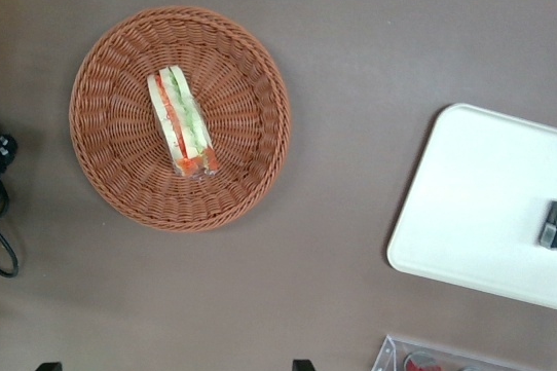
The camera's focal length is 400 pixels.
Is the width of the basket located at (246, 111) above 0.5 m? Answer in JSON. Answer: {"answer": false}
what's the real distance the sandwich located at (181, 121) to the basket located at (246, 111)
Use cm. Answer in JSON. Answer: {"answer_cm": 11.6}
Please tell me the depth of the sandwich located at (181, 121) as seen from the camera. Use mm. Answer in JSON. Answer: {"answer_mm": 485}
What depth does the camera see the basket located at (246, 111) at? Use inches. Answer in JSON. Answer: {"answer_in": 22.1}
